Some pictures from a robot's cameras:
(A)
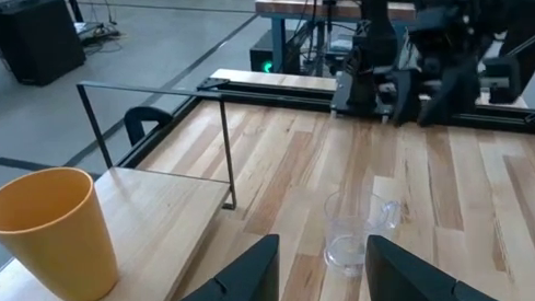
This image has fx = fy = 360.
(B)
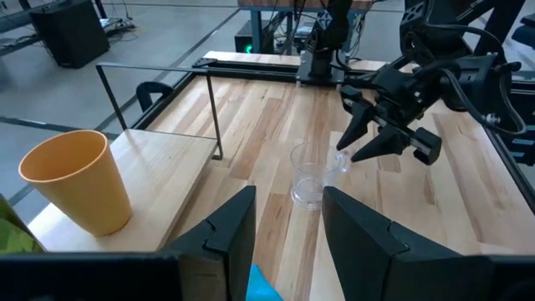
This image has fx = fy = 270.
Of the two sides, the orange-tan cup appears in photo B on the left.
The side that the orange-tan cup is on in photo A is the left.
